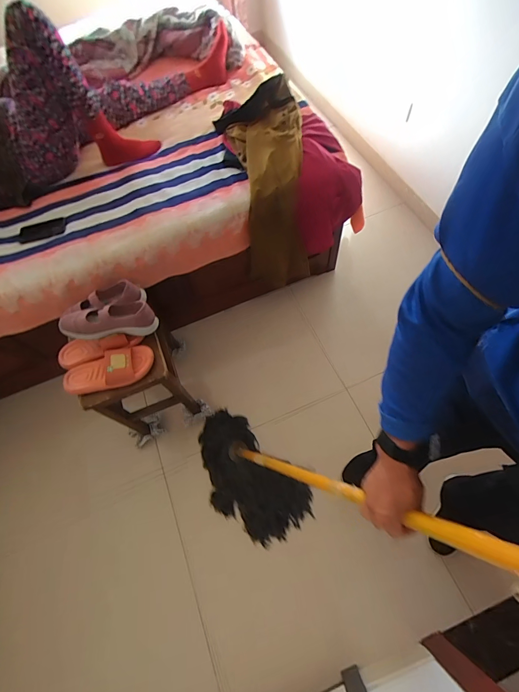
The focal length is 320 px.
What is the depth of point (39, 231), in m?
1.119
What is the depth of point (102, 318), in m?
0.888
